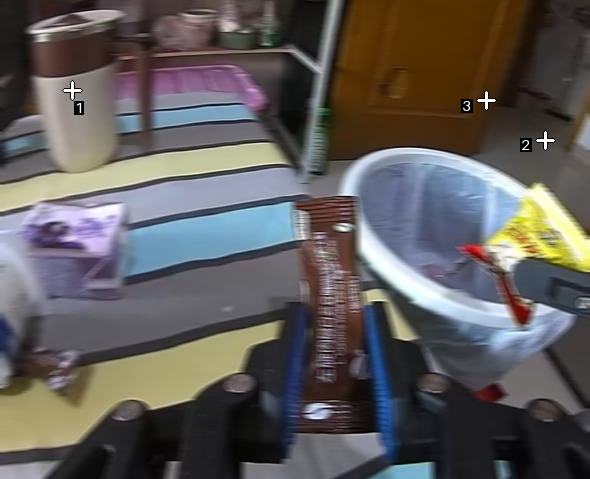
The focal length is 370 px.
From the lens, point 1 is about 0.245 m away.
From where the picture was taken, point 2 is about 2.094 m away.
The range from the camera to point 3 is 1.394 m.
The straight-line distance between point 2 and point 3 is 1.153 m.
